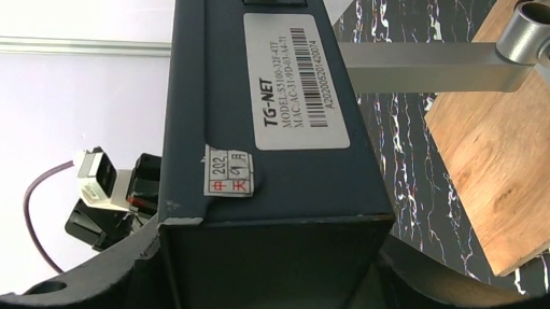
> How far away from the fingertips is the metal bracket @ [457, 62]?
Around 0.237 m, I'd say.
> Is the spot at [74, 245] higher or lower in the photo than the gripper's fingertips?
The spot at [74, 245] is lower in the photo.
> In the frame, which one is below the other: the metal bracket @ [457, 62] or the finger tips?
The finger tips appear below the metal bracket @ [457, 62] in the frame.
